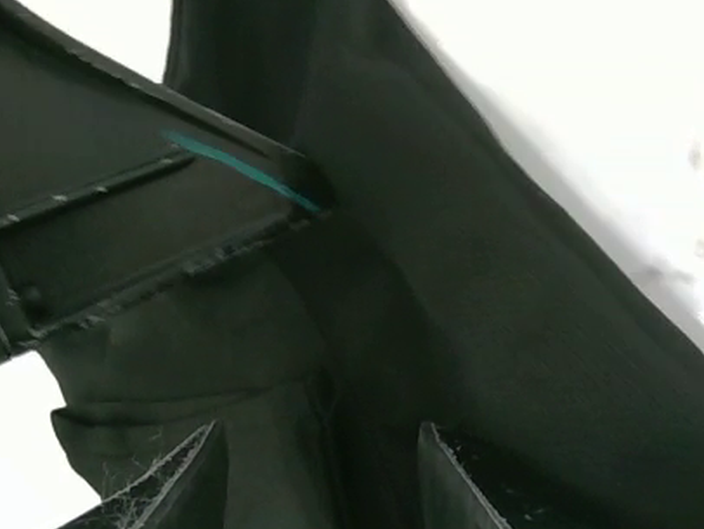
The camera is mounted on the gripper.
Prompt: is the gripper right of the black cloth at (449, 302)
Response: no

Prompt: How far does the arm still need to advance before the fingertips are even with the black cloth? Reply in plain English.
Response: In the pointing direction, the distance still to close between the jaws and the black cloth is 0.9 in.

